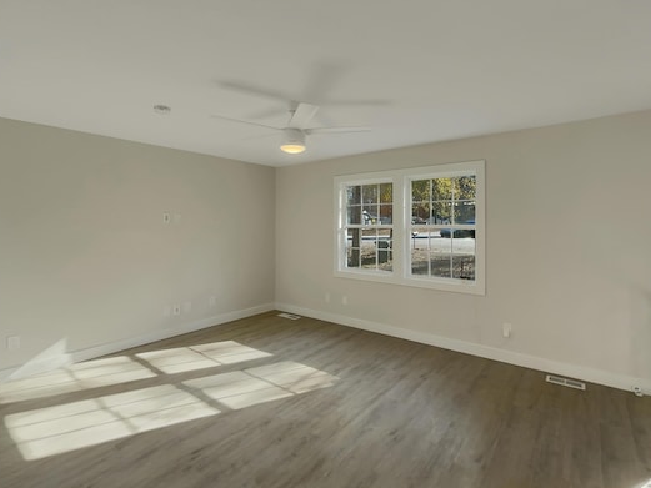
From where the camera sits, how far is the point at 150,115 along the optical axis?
3.26 metres

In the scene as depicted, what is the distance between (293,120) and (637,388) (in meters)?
3.87

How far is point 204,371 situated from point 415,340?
2.57 metres

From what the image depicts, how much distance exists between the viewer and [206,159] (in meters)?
4.96

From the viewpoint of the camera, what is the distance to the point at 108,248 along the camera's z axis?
4.10m

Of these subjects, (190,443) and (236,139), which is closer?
(190,443)

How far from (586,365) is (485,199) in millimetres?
1940

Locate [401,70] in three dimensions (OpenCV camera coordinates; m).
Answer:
(0.52, -1.18, 2.21)

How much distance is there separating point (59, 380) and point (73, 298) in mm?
853

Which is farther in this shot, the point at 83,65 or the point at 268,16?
the point at 83,65

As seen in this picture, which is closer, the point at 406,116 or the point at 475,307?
the point at 406,116

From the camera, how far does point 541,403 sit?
9.18 feet

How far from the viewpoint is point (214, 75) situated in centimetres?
237

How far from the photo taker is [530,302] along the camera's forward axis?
349 cm

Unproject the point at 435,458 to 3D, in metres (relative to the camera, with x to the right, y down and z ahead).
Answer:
(0.73, 1.41, 2.18)

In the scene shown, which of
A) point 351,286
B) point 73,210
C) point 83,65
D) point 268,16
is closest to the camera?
point 268,16

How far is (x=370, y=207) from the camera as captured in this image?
4.98 m

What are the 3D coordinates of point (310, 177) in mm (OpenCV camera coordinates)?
(-231, -1091, 5464)

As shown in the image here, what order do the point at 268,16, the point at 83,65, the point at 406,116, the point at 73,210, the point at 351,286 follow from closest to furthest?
the point at 268,16 → the point at 83,65 → the point at 406,116 → the point at 73,210 → the point at 351,286

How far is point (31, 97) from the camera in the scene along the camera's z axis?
2.86m

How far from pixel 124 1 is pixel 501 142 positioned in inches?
139

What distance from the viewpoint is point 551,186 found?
3.32 metres

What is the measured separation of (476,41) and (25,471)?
3753 millimetres
